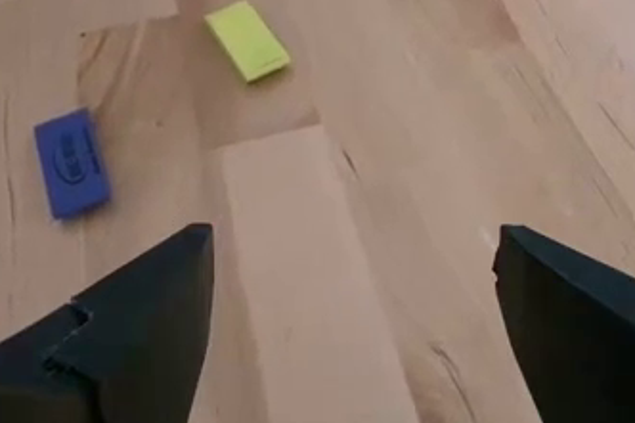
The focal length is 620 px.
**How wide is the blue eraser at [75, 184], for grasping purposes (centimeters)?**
Just about 2.1 centimeters.

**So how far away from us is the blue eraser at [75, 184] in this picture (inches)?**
Close to 8.7 inches.

